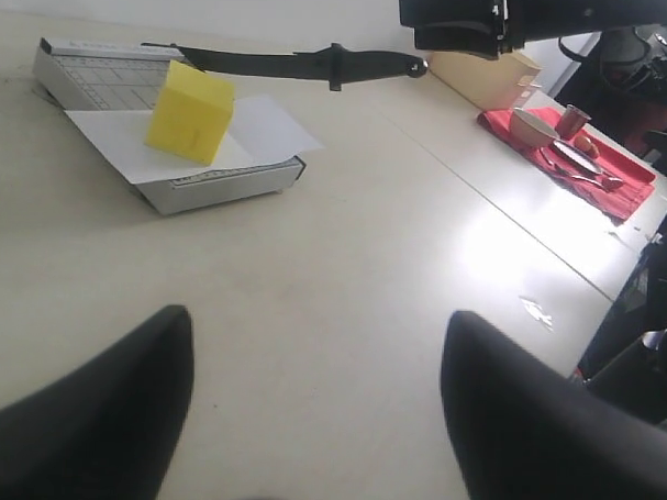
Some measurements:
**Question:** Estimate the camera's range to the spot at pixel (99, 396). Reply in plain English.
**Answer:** The spot at pixel (99, 396) is at a depth of 77 mm.

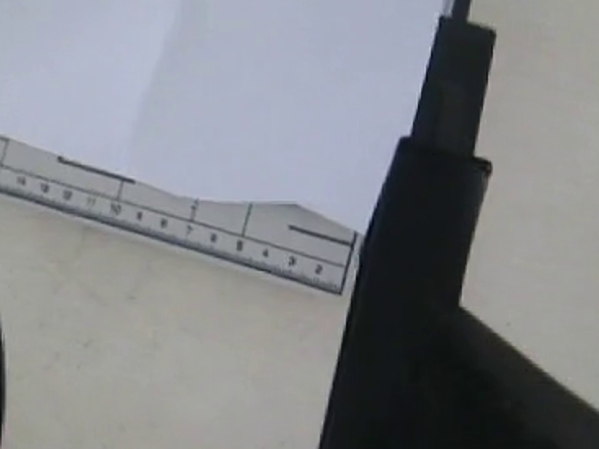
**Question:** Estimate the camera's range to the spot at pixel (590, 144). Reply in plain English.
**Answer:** The spot at pixel (590, 144) is at a depth of 330 mm.

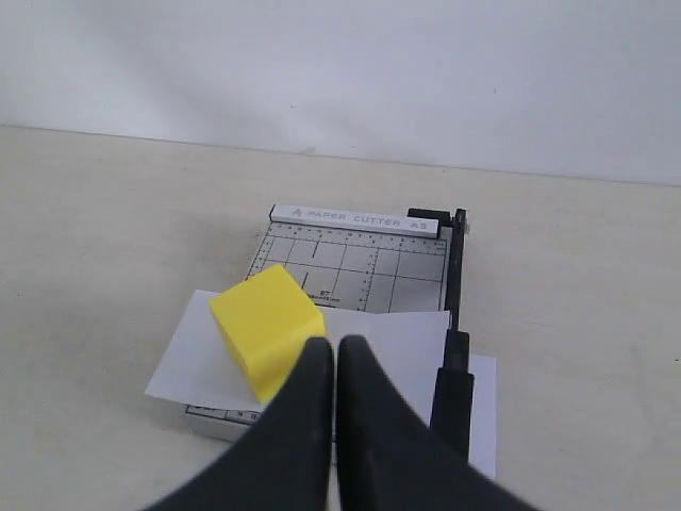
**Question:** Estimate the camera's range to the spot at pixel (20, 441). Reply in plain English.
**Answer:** The spot at pixel (20, 441) is at a depth of 419 mm.

